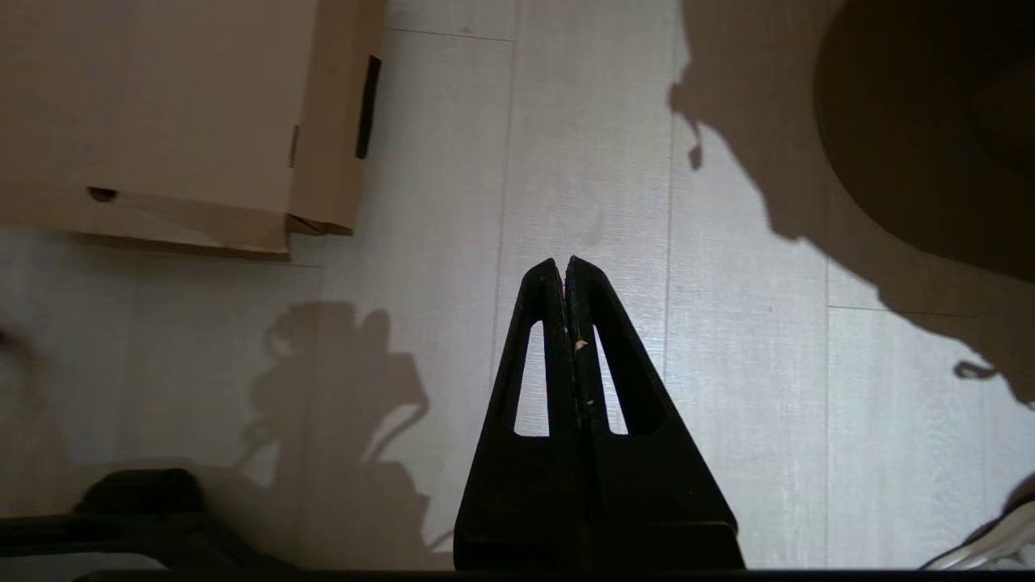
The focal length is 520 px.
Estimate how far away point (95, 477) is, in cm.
57.5
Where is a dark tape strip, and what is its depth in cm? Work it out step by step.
Location: (368, 106)
Edge pixels: (360, 159), (375, 56)
Apparent span = sqrt((375 - 360)^2 + (159 - 56)^2) = 104 px
Real span: about 11.7 cm
Distance from the camera = focal length * real span / apparent span = 520 * 11.7 / 104 = 58.5 cm
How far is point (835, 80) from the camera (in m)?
0.69
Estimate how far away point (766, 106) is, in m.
0.68
